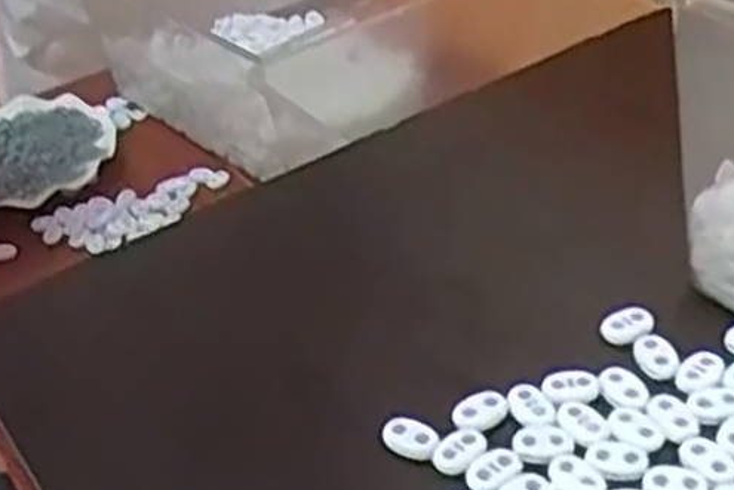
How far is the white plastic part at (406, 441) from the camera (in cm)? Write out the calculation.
Edge pixels: (383, 426), (434, 450)
Real span ≈ 2.2 cm
Span in the image = √((434 - 383)² + (450 - 426)²) = 56 px
Focal length ≈ 1070 px
Distance from the camera = focal length · real span / span in the image = 1070 · 2.2 / 56 = 42.0 cm
